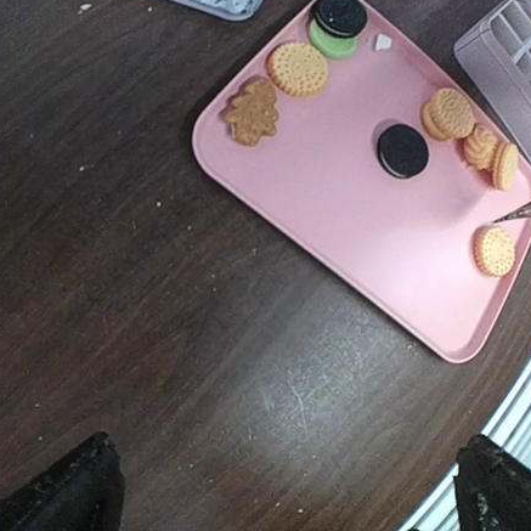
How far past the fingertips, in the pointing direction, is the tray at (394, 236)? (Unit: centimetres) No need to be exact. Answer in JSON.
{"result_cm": 24}
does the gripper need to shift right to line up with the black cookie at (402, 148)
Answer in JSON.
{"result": true}
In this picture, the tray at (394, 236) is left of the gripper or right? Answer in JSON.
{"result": "right"}
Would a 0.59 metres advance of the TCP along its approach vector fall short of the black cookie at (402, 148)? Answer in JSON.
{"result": false}
